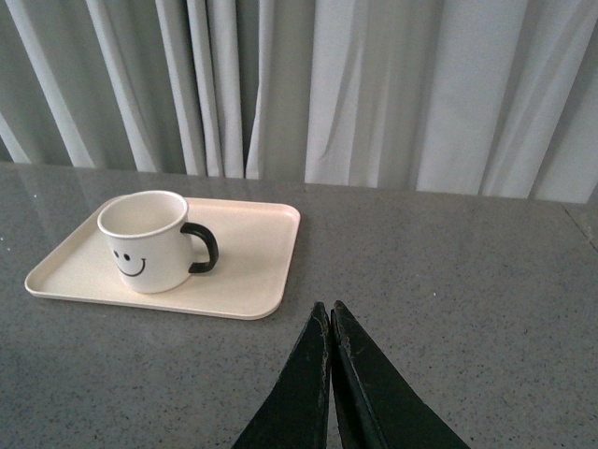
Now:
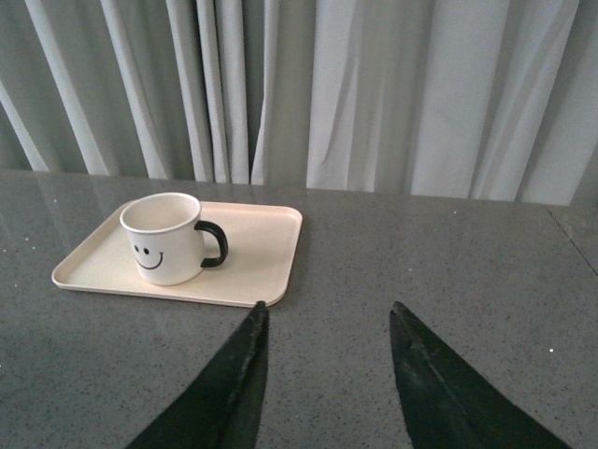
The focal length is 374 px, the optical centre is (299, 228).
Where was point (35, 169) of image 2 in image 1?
[15, 161]
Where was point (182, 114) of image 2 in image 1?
[171, 103]
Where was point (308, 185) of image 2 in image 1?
[307, 180]
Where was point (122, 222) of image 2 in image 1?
[100, 225]
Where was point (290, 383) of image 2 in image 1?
hidden
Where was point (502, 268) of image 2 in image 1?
[517, 274]
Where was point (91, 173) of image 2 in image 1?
[75, 165]
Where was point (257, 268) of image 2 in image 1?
[251, 274]
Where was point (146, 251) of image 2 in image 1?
[126, 257]
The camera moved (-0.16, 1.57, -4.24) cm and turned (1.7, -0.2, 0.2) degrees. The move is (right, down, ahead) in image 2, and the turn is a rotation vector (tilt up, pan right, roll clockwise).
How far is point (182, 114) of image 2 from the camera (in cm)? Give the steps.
Same point in image 1: (171, 103)
Lens distortion: small
Without the rotation = (171, 103) rotated by (-1.7, 0.2, -0.2) degrees = (173, 116)
Parallax in x = 173 - 182 = -9 px, too small to triangulate
Estimated depth ≈ 67.8 cm
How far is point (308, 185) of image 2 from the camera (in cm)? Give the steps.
Same point in image 1: (307, 180)
Lens distortion: small
Without the rotation = (307, 180) rotated by (-1.7, 0.2, -0.2) degrees = (308, 191)
Parallax in y = 191 - 185 = 6 px, too small to triangulate
Estimated depth ≈ 69.4 cm
